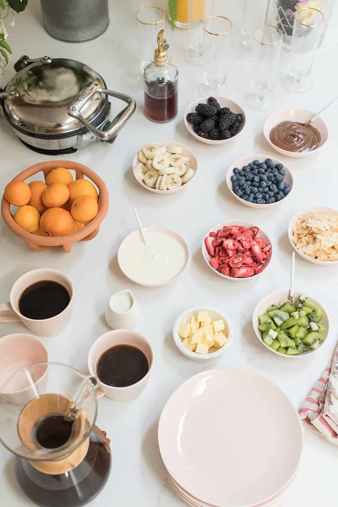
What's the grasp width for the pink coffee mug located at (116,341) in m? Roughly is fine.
0.1 m.
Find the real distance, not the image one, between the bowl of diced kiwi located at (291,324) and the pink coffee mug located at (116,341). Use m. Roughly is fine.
0.3 m.
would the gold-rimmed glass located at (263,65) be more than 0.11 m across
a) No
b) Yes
a) No
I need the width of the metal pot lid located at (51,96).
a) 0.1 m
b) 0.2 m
b) 0.2 m
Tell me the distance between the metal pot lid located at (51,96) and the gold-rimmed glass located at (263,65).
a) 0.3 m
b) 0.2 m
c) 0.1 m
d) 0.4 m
d) 0.4 m
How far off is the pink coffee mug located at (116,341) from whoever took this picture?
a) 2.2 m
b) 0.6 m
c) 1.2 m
c) 1.2 m
